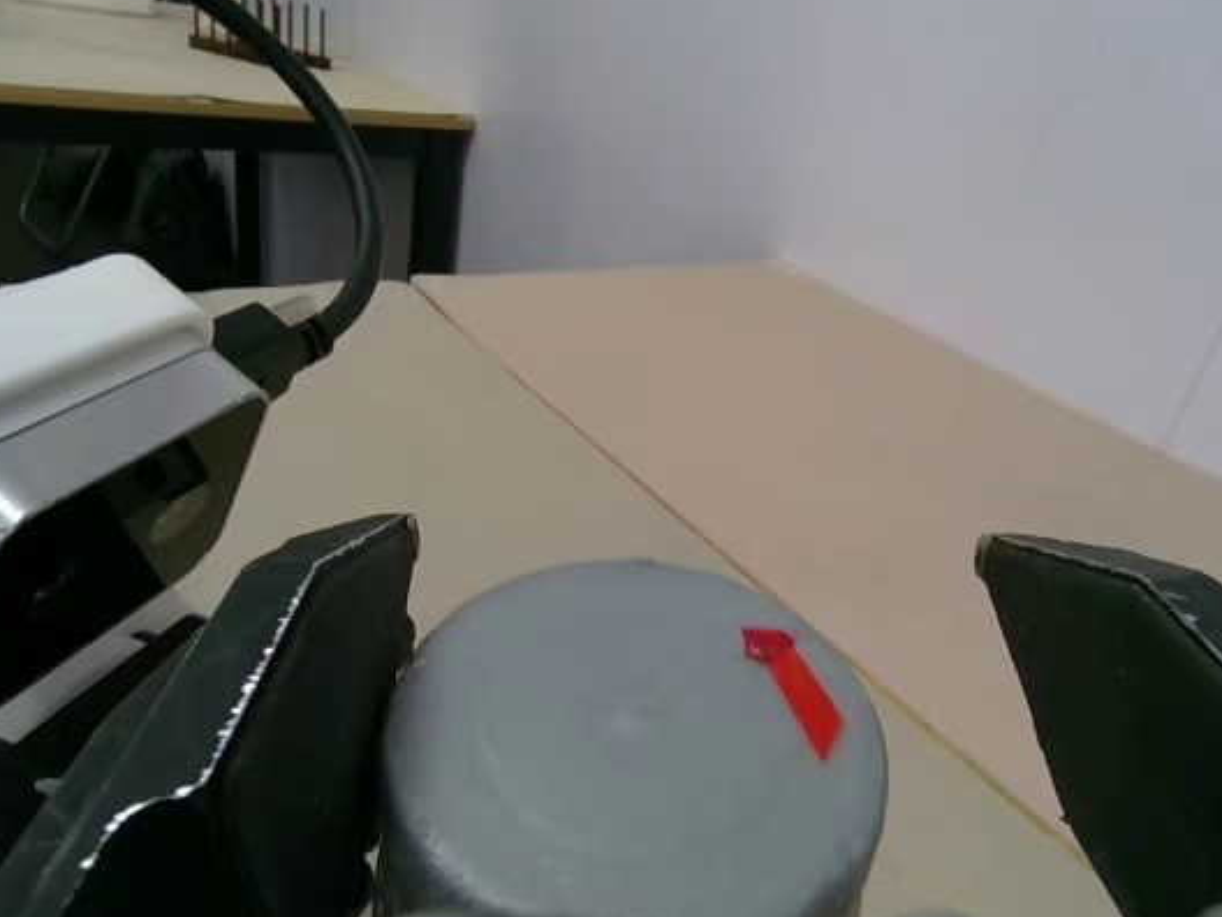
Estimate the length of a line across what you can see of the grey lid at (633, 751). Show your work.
Physical size ≈ 4.4 cm
Edge pixels: (397, 703), (882, 803)
Size in the image = sqrt((882 - 397)^2 + (803 - 703)^2) = 495 px
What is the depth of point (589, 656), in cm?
8.1
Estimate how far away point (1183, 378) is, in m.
0.64
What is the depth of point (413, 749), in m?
0.08
